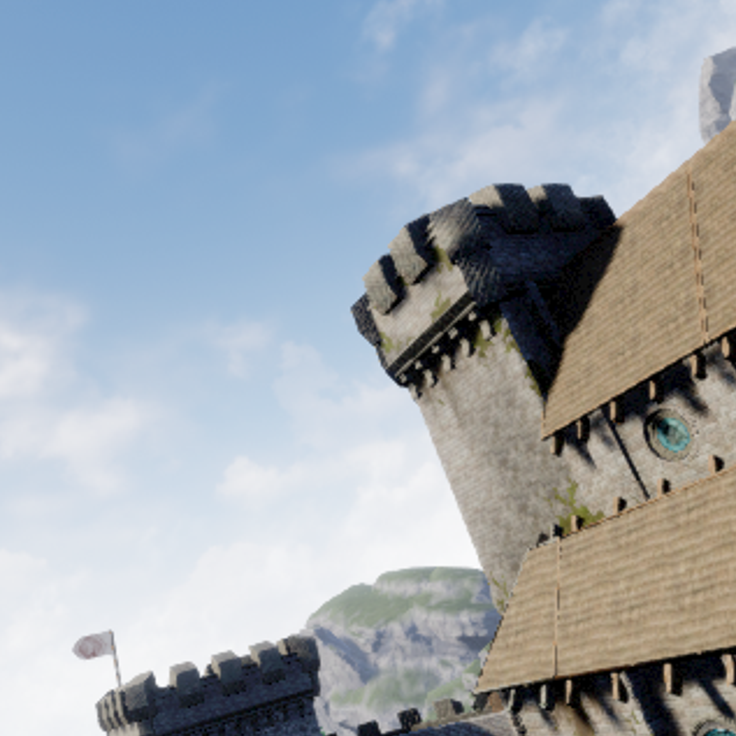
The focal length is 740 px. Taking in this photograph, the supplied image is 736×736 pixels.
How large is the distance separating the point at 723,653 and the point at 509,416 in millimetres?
10326

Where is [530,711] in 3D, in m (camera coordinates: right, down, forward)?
(4.08, 9.16, 21.75)

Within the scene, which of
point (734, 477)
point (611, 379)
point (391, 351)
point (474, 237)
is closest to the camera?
point (734, 477)

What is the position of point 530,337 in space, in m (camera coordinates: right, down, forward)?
(4.95, -1.07, 25.30)

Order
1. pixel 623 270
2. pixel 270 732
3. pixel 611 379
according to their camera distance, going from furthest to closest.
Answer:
1. pixel 270 732
2. pixel 623 270
3. pixel 611 379

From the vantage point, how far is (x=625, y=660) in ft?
60.2

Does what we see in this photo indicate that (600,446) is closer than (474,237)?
Yes

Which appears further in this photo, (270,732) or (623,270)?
(270,732)

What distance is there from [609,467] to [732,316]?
5.56 metres

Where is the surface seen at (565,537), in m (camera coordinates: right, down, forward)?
(5.12, 4.55, 22.05)

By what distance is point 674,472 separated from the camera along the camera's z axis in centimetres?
2086

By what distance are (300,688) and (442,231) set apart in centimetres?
3109

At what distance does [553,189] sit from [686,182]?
605 cm

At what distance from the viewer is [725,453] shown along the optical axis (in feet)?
64.6

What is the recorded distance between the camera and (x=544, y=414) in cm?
2412

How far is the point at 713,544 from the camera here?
17.5 m

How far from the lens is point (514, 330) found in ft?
82.5

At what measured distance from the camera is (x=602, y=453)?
73.6 ft

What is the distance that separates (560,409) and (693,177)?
7.42 m

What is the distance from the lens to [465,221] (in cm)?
2556

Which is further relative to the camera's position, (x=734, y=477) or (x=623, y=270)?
(x=623, y=270)

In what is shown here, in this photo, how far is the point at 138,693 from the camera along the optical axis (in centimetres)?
4029

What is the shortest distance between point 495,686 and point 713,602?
738 cm
